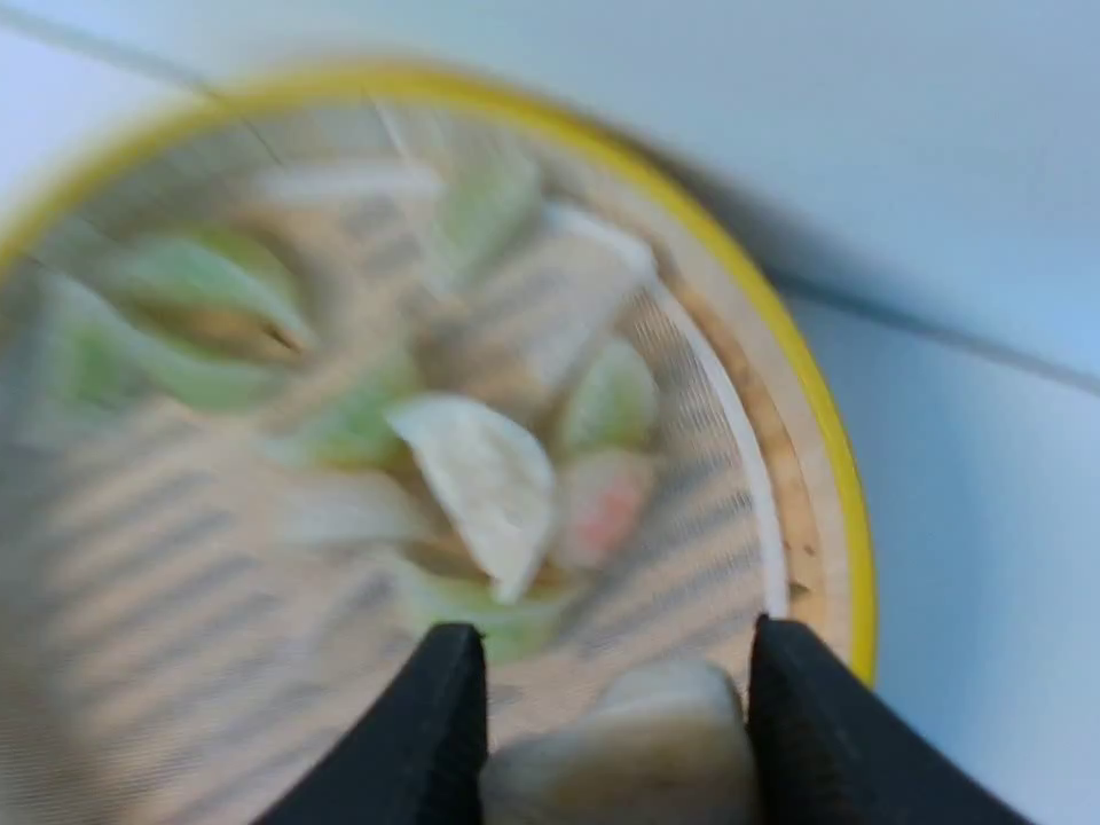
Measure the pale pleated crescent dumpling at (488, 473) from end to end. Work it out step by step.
Real size ≈ 5.3 cm
Opposite edges: (441, 393), (541, 562)
Size in pixels = √((541 − 441)² + (562 − 393)²) = 196 px
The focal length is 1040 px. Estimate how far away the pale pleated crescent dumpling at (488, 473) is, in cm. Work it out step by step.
Distance = focal length × real size ÷ size in pixels = 1040 × 5.3 ÷ 196 = 28.1 cm
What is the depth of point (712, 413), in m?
0.30
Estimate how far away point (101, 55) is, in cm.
34.6
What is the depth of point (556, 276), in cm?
29.3
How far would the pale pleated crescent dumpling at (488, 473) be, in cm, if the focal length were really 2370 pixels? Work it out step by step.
Distance = focal length × real size ÷ size in pixels = 2370 × 5.3 ÷ 196 = 64.1 cm
